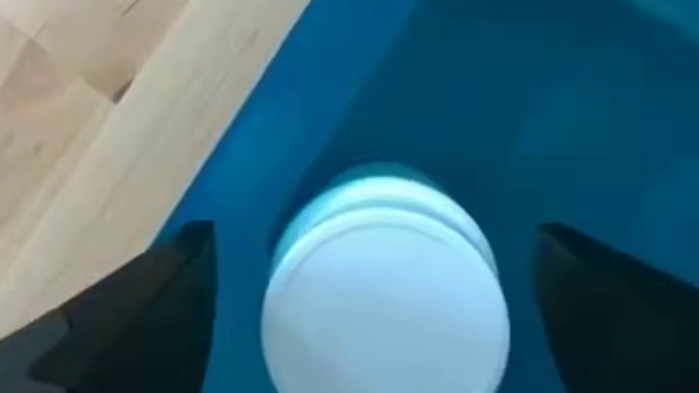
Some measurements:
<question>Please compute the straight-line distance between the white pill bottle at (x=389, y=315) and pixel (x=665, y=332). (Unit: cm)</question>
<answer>3.4 centimeters</answer>
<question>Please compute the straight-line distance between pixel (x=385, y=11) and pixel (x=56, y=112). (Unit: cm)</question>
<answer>8.8 centimeters</answer>
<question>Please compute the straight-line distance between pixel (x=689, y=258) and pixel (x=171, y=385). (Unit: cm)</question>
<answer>13.0 centimeters</answer>
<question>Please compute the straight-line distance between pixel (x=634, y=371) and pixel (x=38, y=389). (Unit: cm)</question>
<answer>6.5 centimeters</answer>
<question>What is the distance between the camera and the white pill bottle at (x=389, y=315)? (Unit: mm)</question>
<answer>94 millimeters</answer>
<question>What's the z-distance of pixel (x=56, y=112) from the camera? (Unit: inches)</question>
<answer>6.6 inches</answer>
